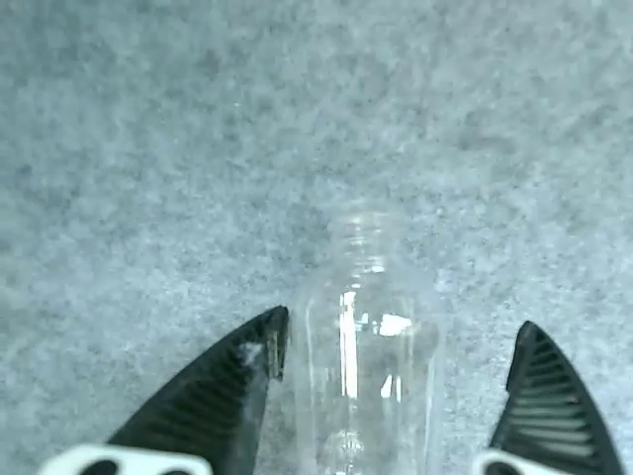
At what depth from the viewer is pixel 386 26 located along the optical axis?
118 millimetres

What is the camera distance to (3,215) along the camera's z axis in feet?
0.411

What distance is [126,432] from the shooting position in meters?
0.079

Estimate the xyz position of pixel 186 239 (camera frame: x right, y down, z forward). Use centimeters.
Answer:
(-4.1, 0.1, 13.1)

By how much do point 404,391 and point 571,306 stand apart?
6.1 cm

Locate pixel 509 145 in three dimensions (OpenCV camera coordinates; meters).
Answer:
(0.053, -0.027, 0.129)

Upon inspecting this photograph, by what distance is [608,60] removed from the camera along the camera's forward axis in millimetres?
124

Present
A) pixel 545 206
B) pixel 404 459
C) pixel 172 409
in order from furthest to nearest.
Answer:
pixel 404 459
pixel 545 206
pixel 172 409

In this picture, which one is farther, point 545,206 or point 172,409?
point 545,206

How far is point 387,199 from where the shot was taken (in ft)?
0.431

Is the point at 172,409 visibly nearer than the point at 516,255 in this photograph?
Yes

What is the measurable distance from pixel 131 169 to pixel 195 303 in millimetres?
43

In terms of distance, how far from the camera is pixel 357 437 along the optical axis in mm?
153

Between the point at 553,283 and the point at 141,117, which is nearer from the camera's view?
the point at 141,117

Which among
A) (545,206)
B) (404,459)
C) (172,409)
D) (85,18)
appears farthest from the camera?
(404,459)

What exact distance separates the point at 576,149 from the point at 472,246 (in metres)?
0.040

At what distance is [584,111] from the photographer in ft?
0.419

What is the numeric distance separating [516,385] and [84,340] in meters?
0.122

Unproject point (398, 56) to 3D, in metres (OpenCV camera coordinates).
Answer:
(0.019, -0.049, 0.121)

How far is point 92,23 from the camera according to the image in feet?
0.373

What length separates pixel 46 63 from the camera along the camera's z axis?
116 mm

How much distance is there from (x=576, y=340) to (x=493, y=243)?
1.84 inches
